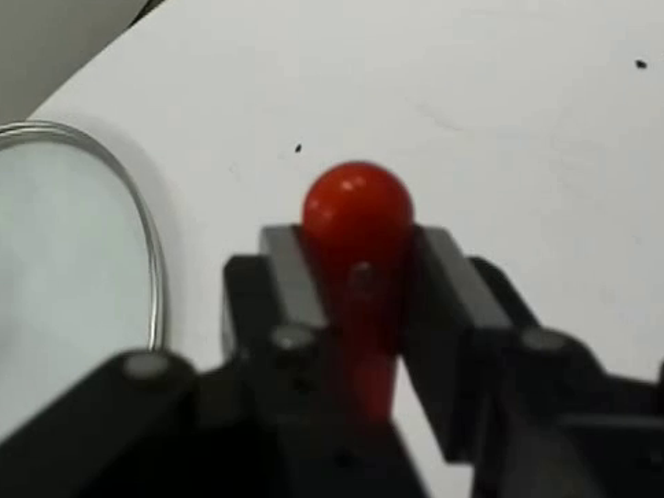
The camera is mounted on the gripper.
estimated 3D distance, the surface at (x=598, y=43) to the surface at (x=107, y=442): 25 cm
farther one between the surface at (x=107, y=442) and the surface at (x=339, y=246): the surface at (x=339, y=246)
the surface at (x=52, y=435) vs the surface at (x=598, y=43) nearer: the surface at (x=52, y=435)
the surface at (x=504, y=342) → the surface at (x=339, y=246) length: 4 cm
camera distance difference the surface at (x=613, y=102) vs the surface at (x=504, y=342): 18 cm
